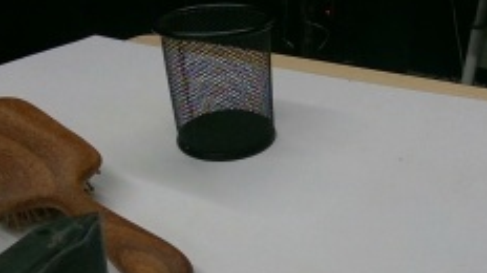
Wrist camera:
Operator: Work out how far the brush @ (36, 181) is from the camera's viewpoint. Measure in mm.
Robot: Roughly 270 mm.
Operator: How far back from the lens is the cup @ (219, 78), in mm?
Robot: Roughly 319 mm.
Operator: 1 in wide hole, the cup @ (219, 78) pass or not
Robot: No.
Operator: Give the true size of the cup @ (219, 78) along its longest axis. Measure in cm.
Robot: Roughly 12.6 cm.
